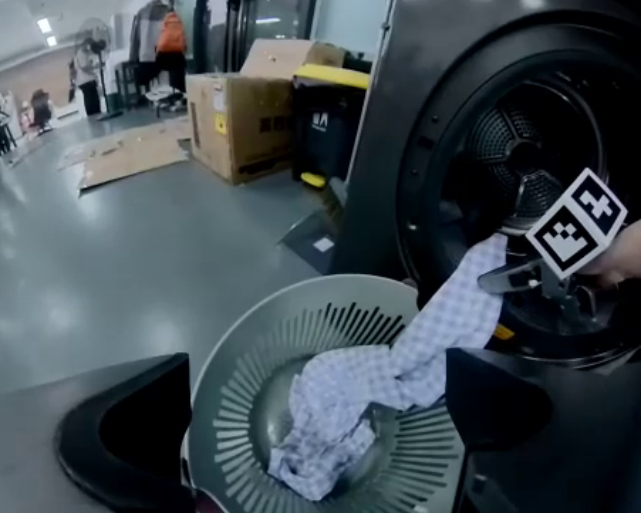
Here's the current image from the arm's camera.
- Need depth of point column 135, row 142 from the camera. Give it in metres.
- 1.224 metres
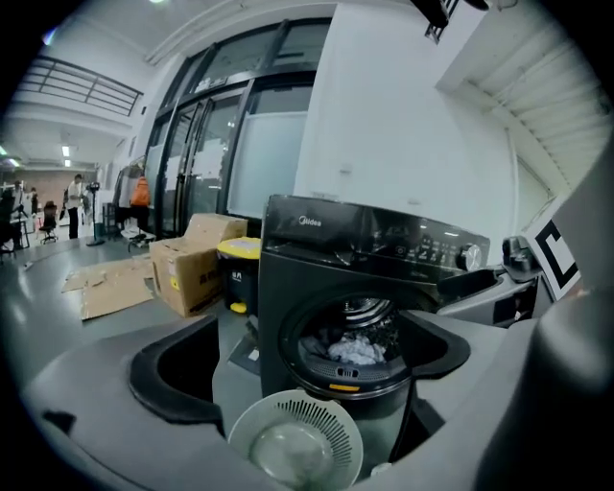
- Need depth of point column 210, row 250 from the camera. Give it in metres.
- 0.941 metres
